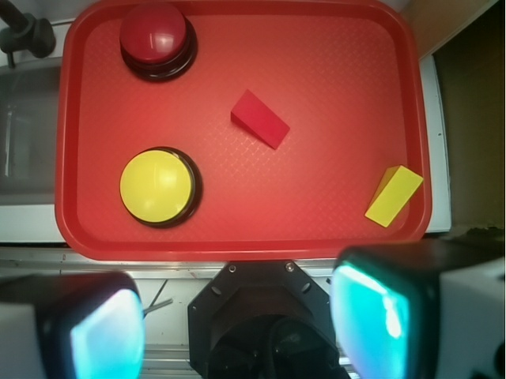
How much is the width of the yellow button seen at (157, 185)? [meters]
0.070 m
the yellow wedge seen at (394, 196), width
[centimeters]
3.5 cm
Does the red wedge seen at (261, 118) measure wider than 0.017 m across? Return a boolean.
true
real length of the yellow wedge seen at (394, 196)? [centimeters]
6.5 cm
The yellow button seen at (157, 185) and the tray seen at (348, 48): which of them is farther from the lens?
the tray
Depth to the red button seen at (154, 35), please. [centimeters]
25.5 cm
